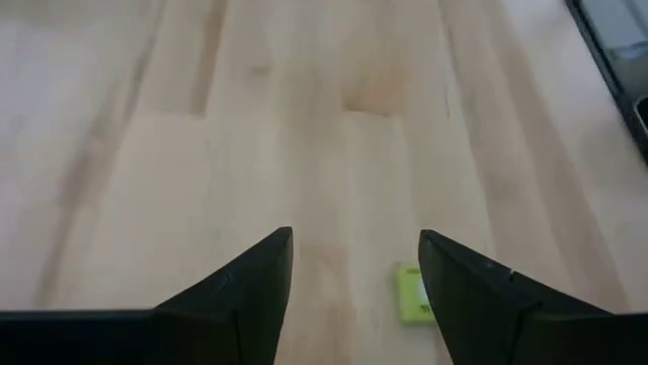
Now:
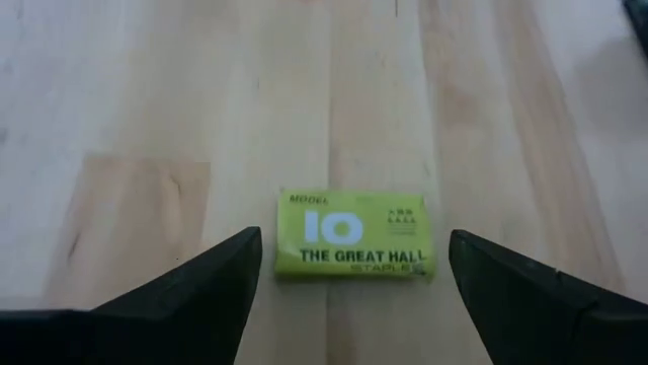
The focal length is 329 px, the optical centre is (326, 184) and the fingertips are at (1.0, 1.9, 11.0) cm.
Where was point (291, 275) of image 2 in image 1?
[409, 321]
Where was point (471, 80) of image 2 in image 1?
[507, 168]
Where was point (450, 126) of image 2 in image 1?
[496, 205]
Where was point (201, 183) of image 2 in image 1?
[343, 263]
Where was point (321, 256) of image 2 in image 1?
[431, 309]
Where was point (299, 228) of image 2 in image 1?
[416, 292]
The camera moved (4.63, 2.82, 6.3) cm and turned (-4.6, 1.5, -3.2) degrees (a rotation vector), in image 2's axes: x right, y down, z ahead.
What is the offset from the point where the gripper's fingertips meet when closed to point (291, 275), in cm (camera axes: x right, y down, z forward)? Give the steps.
Same point in image 1: (409, 321)
Lens distortion: small
Without the rotation = (409, 321) rotated by (4.6, -1.5, 3.2) degrees = (391, 294)
Disparity in x = 391 - 291 = 100 px
Pixels from centre = 391 - 326 = 65 px
Depth = (focal length * move right - pixels from centre * move ahead) / disparity = (329 * 4.63 - 65 * 6.3) / 100 = (1523.27 - 409.5) / 100 = 1113.77 / 100 = 11.1 cm
Right of the camera = (x - centre x) * depth / focal length = (291 - 326) * 11.1 / 329 = -1.2 cm
Down from the camera = (y - centre y) * depth / focal length = (275 - 184) * 11.1 / 329 = 3.1 cm
Offset = (right, down, depth) - fingertips = (-1.2, 3.1, 11.1) - (1.0, 1.9, 11.0) = (-2.2, 1.2, 0.1) cm
Is that point where the fingertips would close? maybe
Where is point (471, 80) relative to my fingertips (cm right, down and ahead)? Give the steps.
Same point in image 1: (507, 168)
Lens distortion: small
Without the rotation = (507, 168) rotated by (4.6, -1.5, 3.2) degrees = (498, 152)
Disparity in y = 152 - 80 = 72 px
Pixels from centre = 152 - 184 = -32 px
Depth = (focal length * move down - pixels from centre * move ahead) / disparity = (329 * 2.82 - (-32) * 6.3) / 72 = (927.78 - (-201.6)) / 72 = 1129.38 / 72 = 15.7 cm
Right of the camera = (x - centre x) * depth / focal length = (471 - 326) * 15.7 / 329 = 6.9 cm
Down from the camera = (y - centre y) * depth / focal length = (80 - 184) * 15.7 / 329 = -5.0 cm
Offset = (right, down, depth) - fingertips = (6.9, -5.0, 15.7) - (1.0, 1.9, 11.0) = (5.9, -6.9, 4.7) cm
Is that point where the fingertips would close? no
